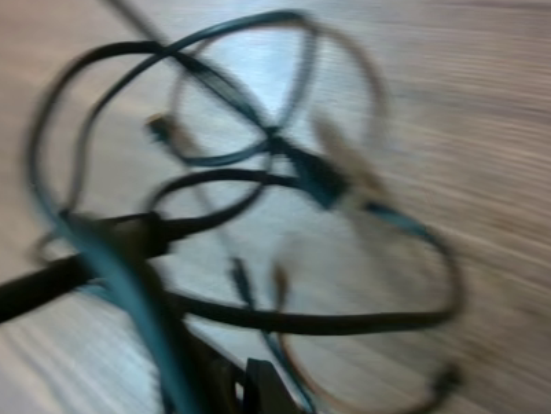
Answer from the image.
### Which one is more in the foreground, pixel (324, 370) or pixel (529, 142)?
The nearer one is pixel (529, 142).

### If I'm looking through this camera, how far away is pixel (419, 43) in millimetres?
Looks like 232 mm.

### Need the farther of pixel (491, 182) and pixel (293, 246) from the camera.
Pixel (293, 246) is deeper.

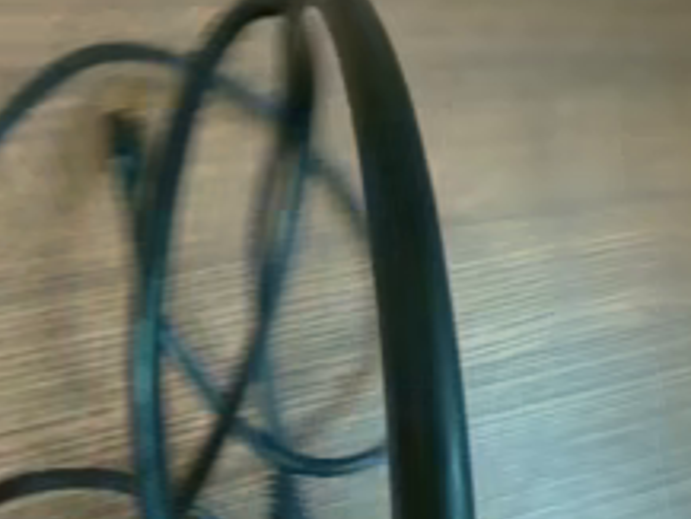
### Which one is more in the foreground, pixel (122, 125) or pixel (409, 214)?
The nearer one is pixel (409, 214).

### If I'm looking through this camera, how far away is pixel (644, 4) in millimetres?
Looks like 454 mm.

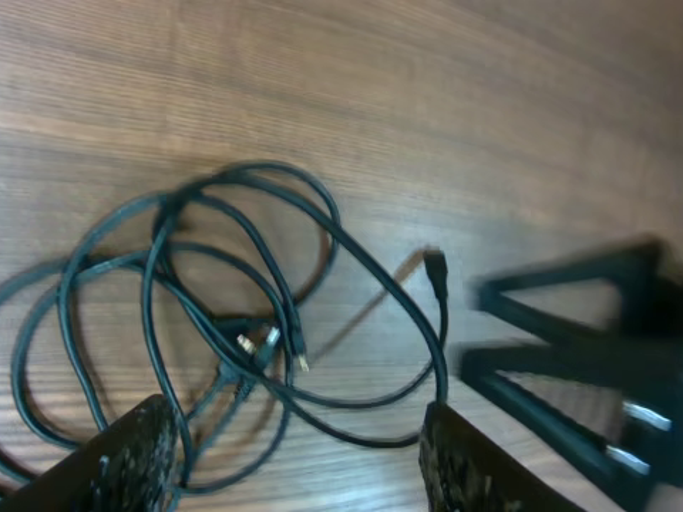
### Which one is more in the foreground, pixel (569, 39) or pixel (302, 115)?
The nearer one is pixel (302, 115).

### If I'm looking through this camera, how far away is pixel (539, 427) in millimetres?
Looks like 180 mm.

